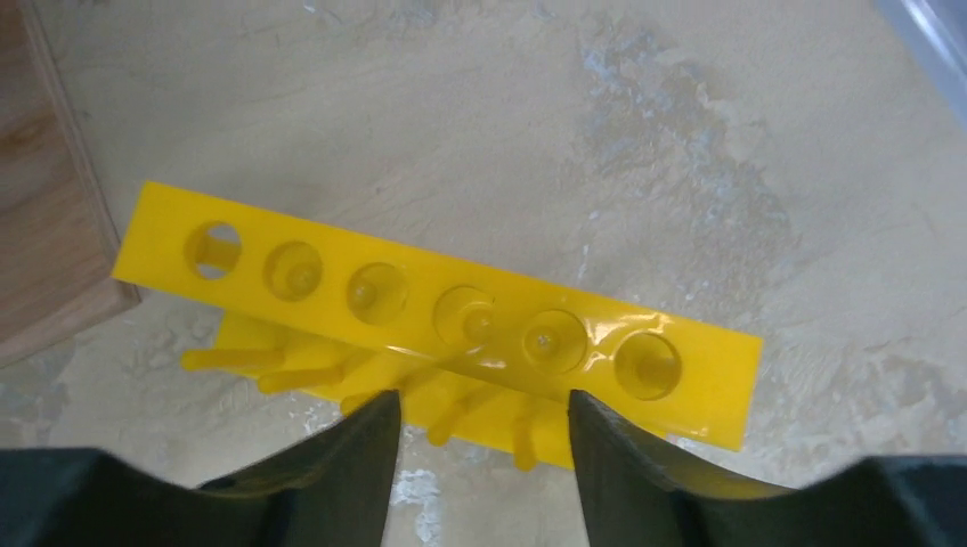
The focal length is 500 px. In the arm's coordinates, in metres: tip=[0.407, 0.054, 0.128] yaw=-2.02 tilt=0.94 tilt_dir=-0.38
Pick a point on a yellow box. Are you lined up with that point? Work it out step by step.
Yellow box: at (521, 333)
Spot straight below the gripper: (504, 393)
Error right in the image ≈ 0.011 m
Error up in the image ≈ 0.022 m
Image right, in the arm's axes = (cos(yaw), sin(yaw)) = (cos(-2.02), sin(-2.02)) = (-0.434, -0.901)
Image up, in the arm's axes = (-sin(yaw), cos(yaw)) = (0.901, -0.434)
Move = error right * image right + error up * image up = 0.011 * (-0.434, -0.901) + 0.022 * (0.901, -0.434) = (0.015, -0.019) m
Goal = tip + move = (0.407, 0.054) + (0.015, -0.019) = (0.422, 0.035) m
Distance to move = sqrt(0.015^2 + (-0.019)^2) = 0.024 m
Lined up (within 0.02 m)? 0.024 >= 0.02, so no
